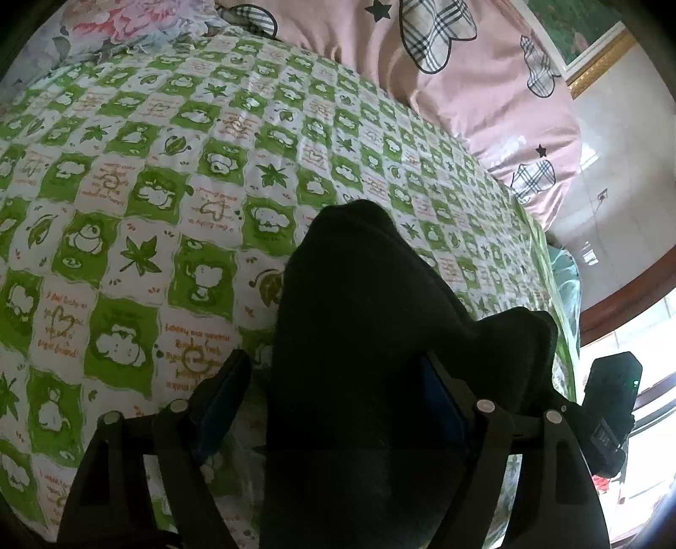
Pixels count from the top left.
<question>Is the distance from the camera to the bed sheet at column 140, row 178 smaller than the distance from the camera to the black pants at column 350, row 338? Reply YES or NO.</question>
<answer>NO</answer>
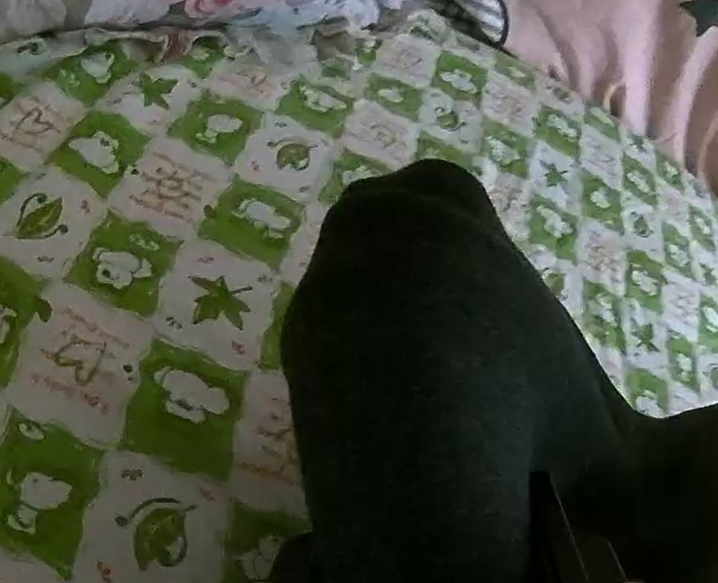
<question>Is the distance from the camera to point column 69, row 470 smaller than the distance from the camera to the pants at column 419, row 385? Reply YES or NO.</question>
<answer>NO</answer>
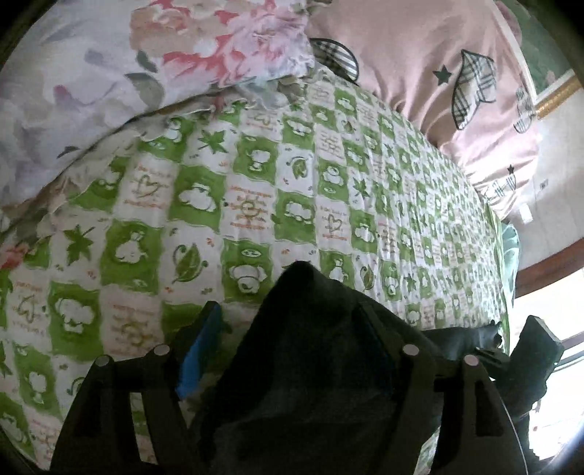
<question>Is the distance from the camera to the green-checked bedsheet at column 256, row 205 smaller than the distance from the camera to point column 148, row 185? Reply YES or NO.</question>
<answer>NO</answer>
